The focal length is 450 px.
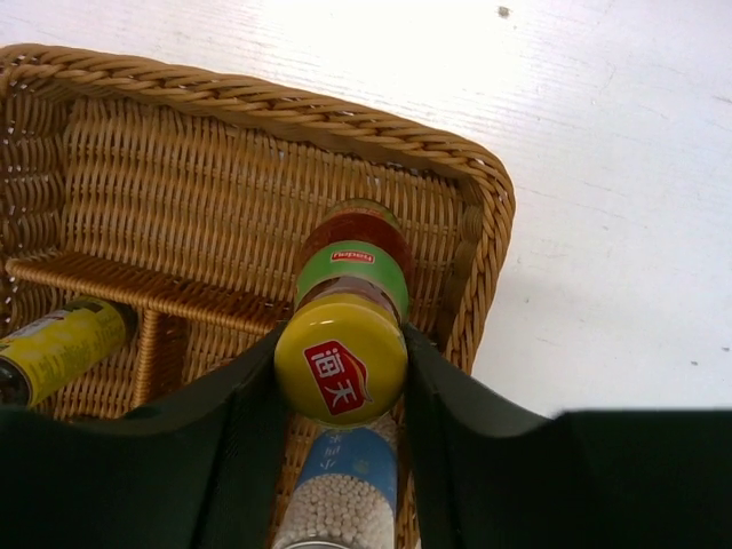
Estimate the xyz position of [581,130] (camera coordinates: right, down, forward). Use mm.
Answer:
(134, -93, 276)

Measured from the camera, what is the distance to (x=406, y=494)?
285mm

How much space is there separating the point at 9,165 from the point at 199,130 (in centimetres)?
10.6

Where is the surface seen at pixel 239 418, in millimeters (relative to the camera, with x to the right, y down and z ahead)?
(-24, 26, 85)

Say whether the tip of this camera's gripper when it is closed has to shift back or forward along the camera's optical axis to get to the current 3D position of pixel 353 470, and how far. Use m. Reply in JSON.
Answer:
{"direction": "forward", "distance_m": 0.090}

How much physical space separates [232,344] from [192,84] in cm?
17.3

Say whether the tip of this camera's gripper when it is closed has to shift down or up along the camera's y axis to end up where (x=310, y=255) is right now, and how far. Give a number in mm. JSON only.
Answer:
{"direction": "up", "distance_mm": 27}

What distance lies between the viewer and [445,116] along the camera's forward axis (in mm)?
278

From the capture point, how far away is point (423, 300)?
301mm

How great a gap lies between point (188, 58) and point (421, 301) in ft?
0.70

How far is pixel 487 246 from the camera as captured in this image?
237 millimetres

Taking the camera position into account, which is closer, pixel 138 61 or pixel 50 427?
pixel 50 427

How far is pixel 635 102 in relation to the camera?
27.0cm

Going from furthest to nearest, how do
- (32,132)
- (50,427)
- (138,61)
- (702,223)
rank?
1. (702,223)
2. (32,132)
3. (138,61)
4. (50,427)

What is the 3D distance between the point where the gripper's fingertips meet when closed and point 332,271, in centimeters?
2.1

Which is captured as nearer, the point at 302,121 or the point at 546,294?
the point at 302,121

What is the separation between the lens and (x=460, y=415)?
7.4 centimetres

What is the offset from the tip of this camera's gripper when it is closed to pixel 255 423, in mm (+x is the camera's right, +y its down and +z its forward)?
(-18, 15, -52)

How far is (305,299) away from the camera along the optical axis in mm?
137

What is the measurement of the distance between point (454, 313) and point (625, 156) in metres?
0.15

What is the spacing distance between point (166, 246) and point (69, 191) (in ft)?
0.23

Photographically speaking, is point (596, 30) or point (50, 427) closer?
point (50, 427)

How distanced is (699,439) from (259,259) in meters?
0.29

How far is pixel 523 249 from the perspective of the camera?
0.973 ft

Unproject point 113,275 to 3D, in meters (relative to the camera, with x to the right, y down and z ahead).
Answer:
(-0.158, -0.004, 0.278)

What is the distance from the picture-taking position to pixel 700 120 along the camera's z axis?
27.1 centimetres

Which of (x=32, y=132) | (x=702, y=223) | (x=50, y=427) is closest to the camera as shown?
(x=50, y=427)
